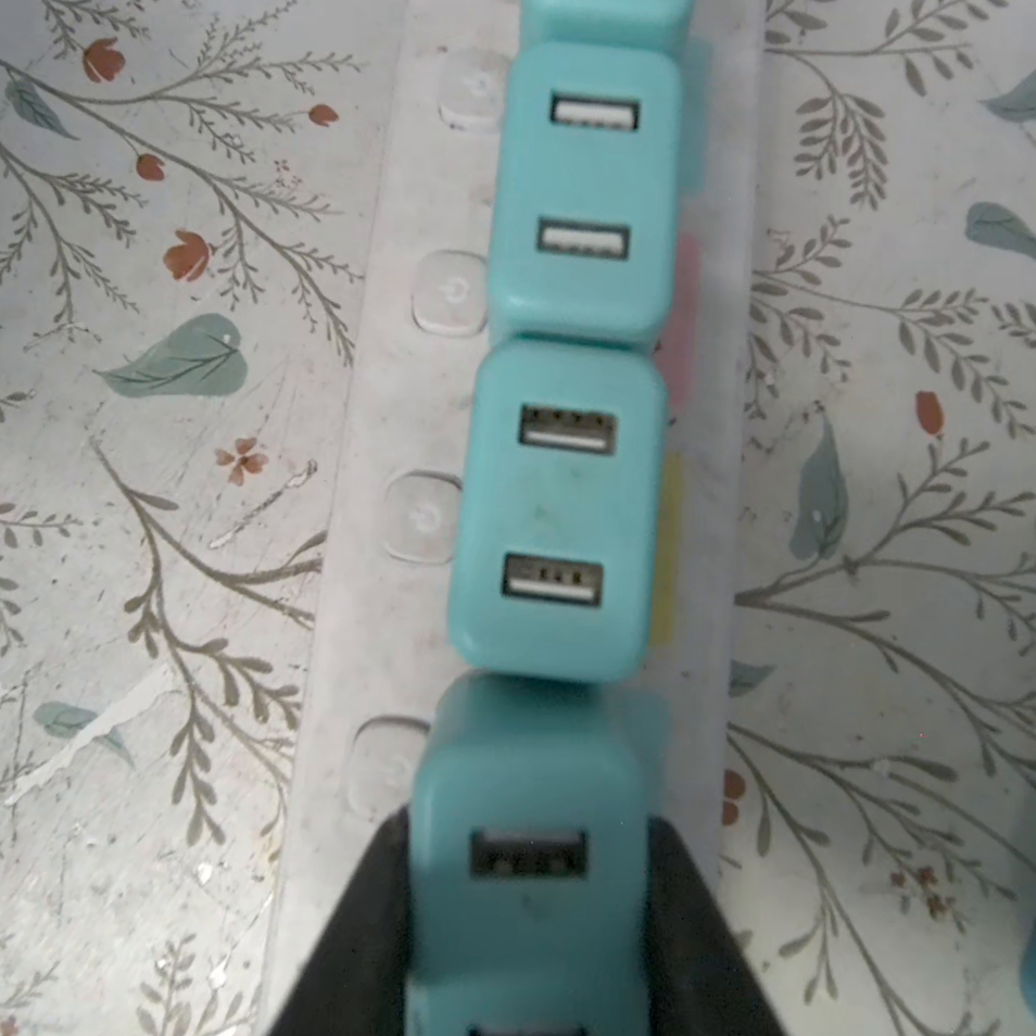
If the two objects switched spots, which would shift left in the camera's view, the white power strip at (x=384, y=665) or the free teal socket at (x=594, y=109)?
the free teal socket
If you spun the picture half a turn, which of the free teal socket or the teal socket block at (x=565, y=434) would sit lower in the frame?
the free teal socket
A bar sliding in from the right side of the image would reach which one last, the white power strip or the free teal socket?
the white power strip
